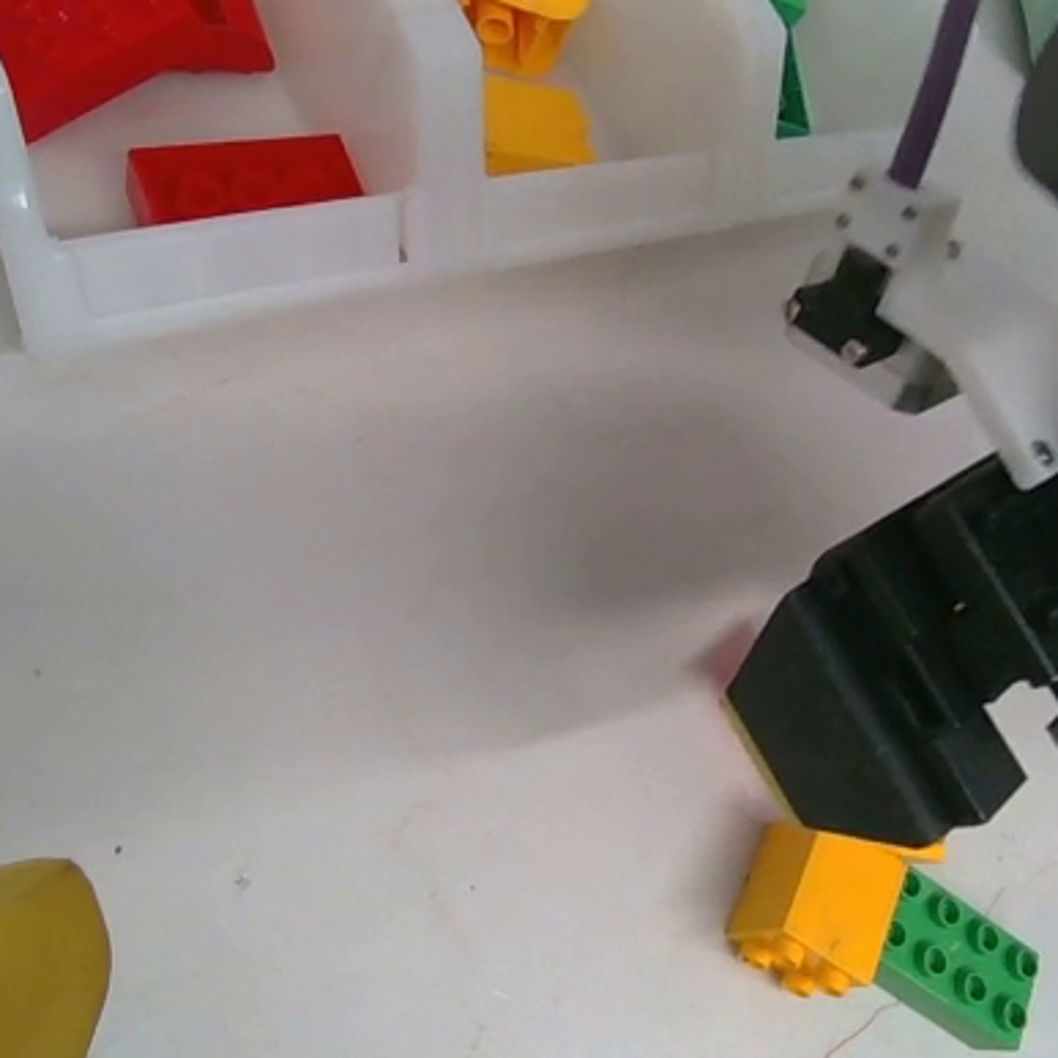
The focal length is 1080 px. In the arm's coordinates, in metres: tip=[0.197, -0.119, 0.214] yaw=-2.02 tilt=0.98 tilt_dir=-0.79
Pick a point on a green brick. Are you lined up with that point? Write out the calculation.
Green brick: at (955, 966)
Going straight down, the gripper lands at: (266, 994)
Gap right in the picture: about 0.198 m
Gap up in the picture: about 0.009 m
Picture right, in the arm's axes = (cos(yaw), sin(yaw)) = (cos(-2.02), sin(-2.02)) = (-0.434, -0.901)
Picture up, in the arm's axes = (-sin(yaw), cos(yaw)) = (0.901, -0.434)
Move = gap right * picture right + gap up * picture up = 0.198 * (-0.434, -0.901) + 0.009 * (0.901, -0.434) = (-0.078, -0.182) m
Target = tip + move = (0.197, -0.119) + (-0.078, -0.182) = (0.119, -0.301) m
Distance to move = sqrt((-0.078)^2 + (-0.182)^2) = 0.198 m
Lined up (within 0.02 m)? 0.198 >= 0.02, so no
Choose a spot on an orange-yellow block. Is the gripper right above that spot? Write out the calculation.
Orange-yellow block: at (816, 909)
Going straight down, the gripper lands at: (266, 994)
Gap right in the picture: about 0.140 m
Gap up in the picture: about 0.022 m
Picture right, in the arm's axes = (cos(yaw), sin(yaw)) = (cos(-2.02), sin(-2.02)) = (-0.434, -0.901)
Picture up, in the arm's axes = (-sin(yaw), cos(yaw)) = (0.901, -0.434)
Move = gap right * picture right + gap up * picture up = 0.140 * (-0.434, -0.901) + 0.022 * (0.901, -0.434) = (-0.041, -0.136) m
Target = tip + move = (0.197, -0.119) + (-0.041, -0.136) = (0.156, -0.255) m
Distance to move = sqrt((-0.041)^2 + (-0.136)^2) = 0.142 m
Lined up (within 0.02 m)? 0.142 >= 0.02, so no
